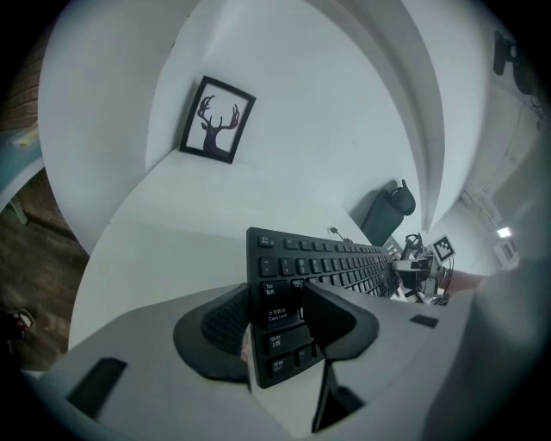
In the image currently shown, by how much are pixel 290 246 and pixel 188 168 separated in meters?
0.275

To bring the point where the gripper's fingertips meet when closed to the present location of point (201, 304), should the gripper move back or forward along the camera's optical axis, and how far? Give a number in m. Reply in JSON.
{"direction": "back", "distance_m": 0.046}

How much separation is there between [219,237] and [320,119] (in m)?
0.462

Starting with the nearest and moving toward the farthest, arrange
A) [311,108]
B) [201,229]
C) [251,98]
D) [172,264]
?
[172,264], [201,229], [251,98], [311,108]

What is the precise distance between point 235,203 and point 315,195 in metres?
0.417

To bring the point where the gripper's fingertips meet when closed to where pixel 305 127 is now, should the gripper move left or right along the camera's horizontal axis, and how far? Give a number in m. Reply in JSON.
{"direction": "right", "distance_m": 0.087}

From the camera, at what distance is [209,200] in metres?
0.213

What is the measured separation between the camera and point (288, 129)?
14.34 inches

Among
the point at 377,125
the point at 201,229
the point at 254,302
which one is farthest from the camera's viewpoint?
the point at 377,125

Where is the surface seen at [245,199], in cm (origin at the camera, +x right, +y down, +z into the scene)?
(-6.5, -4.1, 27.1)

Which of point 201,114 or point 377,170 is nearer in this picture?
point 201,114

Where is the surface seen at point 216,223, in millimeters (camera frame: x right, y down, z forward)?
(-90, 7, 187)

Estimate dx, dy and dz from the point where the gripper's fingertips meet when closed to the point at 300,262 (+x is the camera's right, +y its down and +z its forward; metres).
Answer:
(0.014, -0.012, 0.008)

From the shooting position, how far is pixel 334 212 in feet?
1.761

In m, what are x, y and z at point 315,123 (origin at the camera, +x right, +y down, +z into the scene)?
(0.131, -0.316, 0.366)

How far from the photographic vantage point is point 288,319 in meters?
0.096

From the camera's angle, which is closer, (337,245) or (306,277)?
(306,277)

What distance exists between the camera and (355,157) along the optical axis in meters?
0.494

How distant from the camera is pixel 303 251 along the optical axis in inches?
4.91

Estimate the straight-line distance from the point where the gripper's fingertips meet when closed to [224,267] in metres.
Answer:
0.080

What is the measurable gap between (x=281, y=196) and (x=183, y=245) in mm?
277

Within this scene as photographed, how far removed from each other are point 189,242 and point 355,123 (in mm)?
614

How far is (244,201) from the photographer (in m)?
0.266

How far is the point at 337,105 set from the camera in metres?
0.330

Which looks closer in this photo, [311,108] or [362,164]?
[311,108]

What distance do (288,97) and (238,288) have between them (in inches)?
18.03

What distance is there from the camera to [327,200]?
623 millimetres
